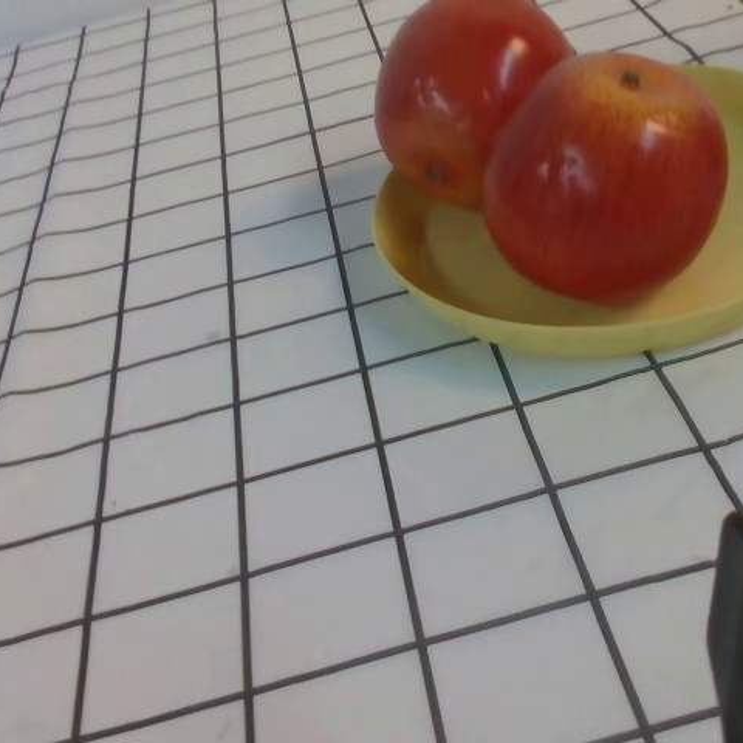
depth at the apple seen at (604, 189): 289 millimeters.
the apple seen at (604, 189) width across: 75 millimeters.
